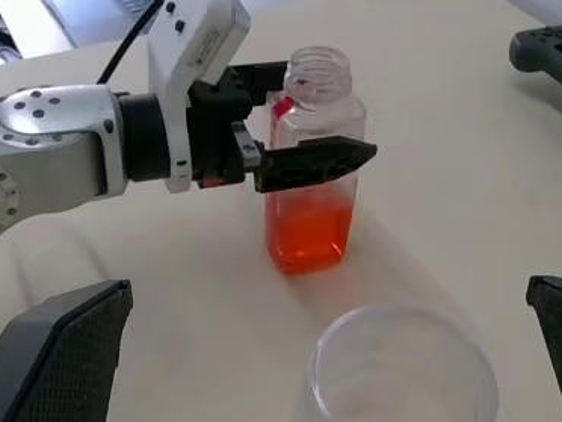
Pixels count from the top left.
How far does the spot at pixel (218, 162) lie from the point of view of this shot?

33.0 cm

Work out how far the spot at pixel (104, 378) is from the bottle at (310, 229).

31.8 cm

what is distance of the bottle at (310, 229) to the camera

40.2 cm

How far is the spot at pixel (61, 197) from where the picture was taken?

30.6 cm

For this image, determine the depth of the spot at pixel (172, 96).

29.7 cm

